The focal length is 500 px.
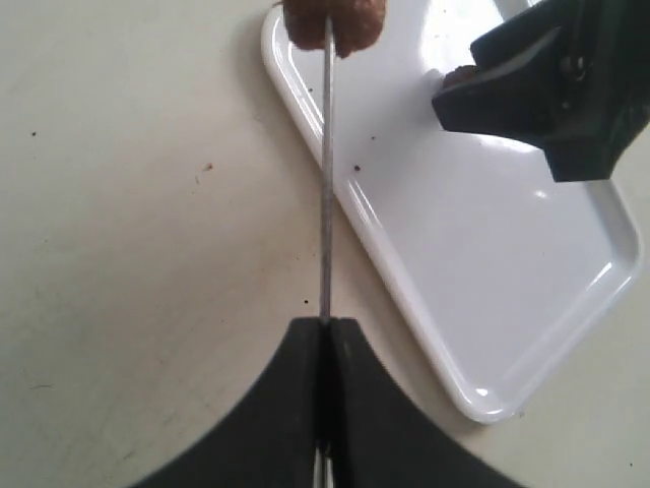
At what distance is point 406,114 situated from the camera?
289mm

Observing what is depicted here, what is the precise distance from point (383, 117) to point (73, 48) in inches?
6.16

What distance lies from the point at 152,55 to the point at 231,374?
152 mm

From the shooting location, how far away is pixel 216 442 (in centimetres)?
6.8

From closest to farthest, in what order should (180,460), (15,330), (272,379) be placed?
1. (180,460)
2. (272,379)
3. (15,330)

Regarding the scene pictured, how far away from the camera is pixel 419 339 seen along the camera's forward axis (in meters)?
0.273

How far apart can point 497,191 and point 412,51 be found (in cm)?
10.0

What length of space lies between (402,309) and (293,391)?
19.4cm

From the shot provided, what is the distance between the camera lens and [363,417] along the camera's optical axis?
7.6 cm

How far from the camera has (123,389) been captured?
0.700 ft

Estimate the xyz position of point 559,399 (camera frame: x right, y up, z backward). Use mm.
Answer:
(148, -112, -318)

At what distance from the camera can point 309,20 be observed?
4.36 inches

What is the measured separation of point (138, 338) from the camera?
0.218 metres

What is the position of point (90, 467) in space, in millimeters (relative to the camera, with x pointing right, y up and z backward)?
(-94, -100, -205)

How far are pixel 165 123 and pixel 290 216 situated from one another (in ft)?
0.243

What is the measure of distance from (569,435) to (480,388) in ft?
0.258

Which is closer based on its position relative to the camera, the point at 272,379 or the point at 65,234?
the point at 272,379

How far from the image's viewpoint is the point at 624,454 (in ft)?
1.108

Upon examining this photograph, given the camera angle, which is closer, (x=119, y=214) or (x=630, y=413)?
(x=119, y=214)

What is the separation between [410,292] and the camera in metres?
0.274

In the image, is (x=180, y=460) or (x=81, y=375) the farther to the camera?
(x=81, y=375)

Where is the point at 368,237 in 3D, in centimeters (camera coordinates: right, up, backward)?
(2.4, -0.8, -26.4)

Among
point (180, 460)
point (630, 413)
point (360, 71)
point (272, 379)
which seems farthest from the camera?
point (630, 413)
